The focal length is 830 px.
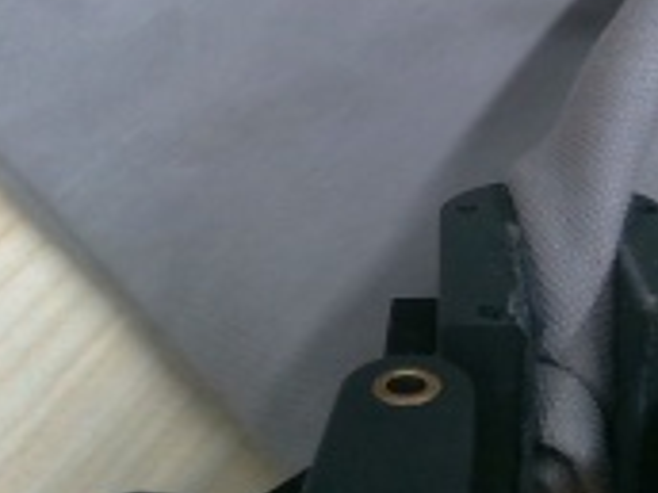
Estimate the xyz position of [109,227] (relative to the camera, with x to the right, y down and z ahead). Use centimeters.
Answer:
(-3.3, -0.3, 13.4)

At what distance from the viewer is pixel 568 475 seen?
0.08 metres

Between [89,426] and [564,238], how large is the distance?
0.287 ft

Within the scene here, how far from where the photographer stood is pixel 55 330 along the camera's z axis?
0.15 metres

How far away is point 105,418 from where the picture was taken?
0.463ft

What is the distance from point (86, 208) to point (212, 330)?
0.03 m

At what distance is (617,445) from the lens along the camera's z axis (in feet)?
0.26

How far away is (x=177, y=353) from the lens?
0.435 feet

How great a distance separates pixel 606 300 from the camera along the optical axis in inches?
3.29

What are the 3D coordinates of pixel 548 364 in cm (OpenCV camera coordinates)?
(2.3, 1.2, 8.4)

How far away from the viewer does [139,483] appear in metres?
0.14

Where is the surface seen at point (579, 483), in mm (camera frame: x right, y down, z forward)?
(25, 24, 82)

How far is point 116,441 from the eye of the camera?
0.14m

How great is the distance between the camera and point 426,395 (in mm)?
70
